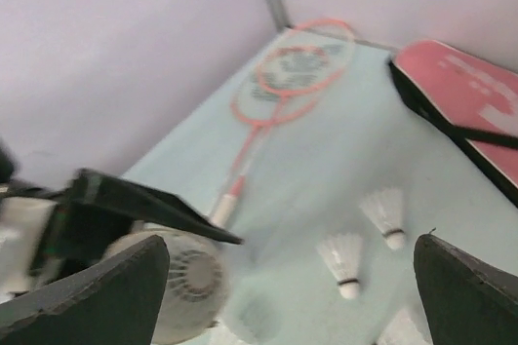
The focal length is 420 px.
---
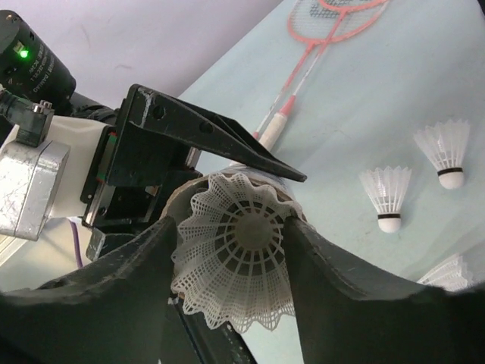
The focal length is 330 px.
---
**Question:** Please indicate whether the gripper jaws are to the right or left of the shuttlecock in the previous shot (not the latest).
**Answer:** Left

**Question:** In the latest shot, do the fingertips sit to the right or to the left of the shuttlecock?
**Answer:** Left

